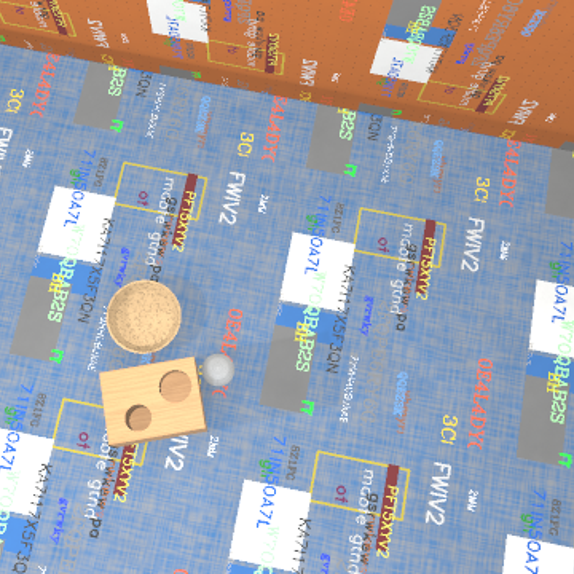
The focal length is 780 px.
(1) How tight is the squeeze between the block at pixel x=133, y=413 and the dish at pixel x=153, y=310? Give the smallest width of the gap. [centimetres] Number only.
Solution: 2.3
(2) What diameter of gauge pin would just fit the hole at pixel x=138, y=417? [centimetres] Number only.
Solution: 3.3
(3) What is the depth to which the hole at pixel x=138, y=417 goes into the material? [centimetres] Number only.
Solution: 4.2
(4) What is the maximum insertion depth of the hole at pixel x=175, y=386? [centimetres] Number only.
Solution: 2.1
